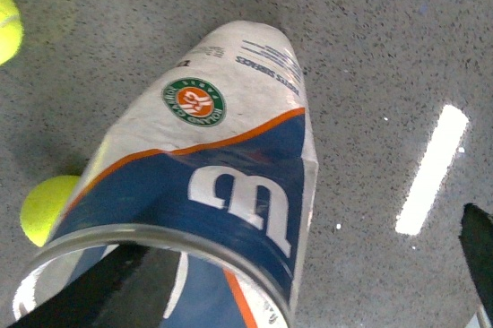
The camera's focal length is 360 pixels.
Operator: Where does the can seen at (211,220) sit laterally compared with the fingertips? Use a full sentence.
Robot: Compared with the fingertips, the can seen at (211,220) sits off to the side by 1.1 inches left.
